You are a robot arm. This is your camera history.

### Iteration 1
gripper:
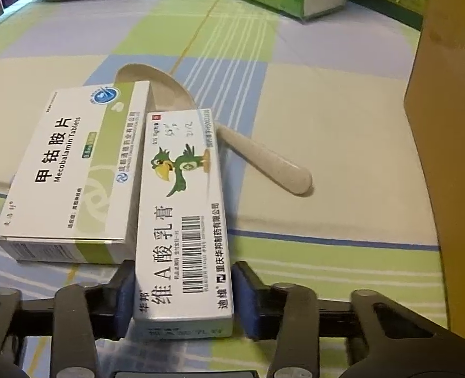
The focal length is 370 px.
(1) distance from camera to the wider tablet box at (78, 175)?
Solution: 18.0 cm
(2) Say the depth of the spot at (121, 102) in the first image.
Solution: 21.6 cm

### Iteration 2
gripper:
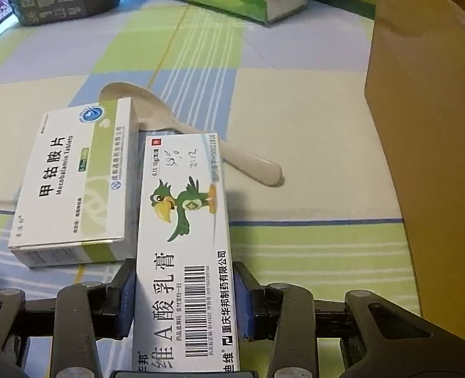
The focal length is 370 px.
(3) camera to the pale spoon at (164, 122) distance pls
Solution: 26.7 cm
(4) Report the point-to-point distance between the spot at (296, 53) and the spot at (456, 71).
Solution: 23.2 cm
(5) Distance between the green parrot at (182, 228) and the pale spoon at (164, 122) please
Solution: 14.4 cm
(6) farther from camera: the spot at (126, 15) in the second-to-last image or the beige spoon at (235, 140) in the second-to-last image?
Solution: the spot at (126, 15) in the second-to-last image
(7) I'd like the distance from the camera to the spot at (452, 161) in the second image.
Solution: 14.7 cm
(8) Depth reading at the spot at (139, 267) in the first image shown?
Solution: 14.6 cm
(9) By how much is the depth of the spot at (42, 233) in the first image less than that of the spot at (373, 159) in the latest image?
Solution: 9.3 cm
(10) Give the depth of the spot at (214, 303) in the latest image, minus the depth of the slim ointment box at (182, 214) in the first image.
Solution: -4.0 cm
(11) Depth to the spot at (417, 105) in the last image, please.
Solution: 18.6 cm
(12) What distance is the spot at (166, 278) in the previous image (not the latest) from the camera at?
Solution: 14.4 cm
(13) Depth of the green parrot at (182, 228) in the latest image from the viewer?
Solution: 14.1 cm
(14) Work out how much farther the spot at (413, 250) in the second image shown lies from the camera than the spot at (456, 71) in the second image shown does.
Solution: 5.7 cm
